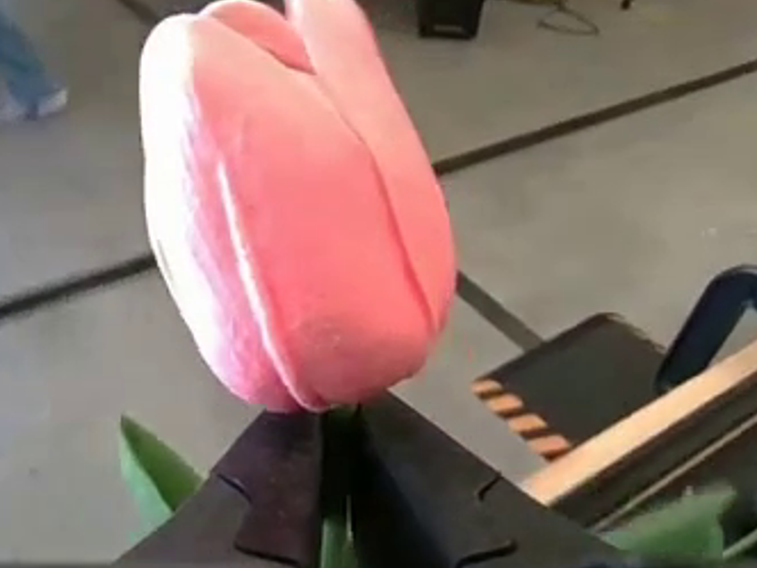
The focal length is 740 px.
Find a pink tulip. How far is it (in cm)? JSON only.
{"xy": [295, 197], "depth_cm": 8.5}
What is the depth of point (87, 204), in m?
2.133
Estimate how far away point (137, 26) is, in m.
3.138
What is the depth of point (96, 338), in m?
1.737
